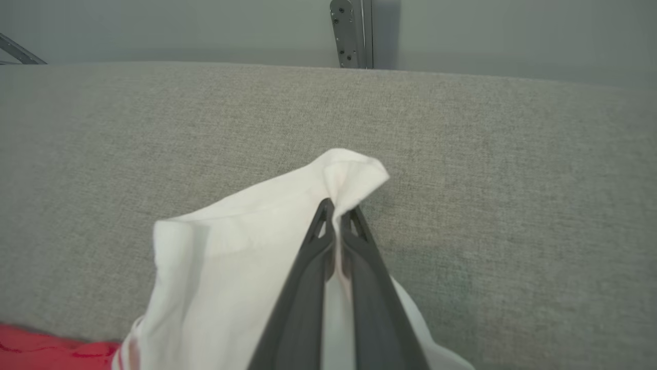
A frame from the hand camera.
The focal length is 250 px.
Measured from the camera, the closer of the spot at (190, 17) and the spot at (300, 128) is the spot at (300, 128).
The distance separating the spot at (190, 17) and the spot at (472, 316) is roughly 54.8 cm.
Looking through the camera, the spot at (532, 333) is about 10.6 cm away.
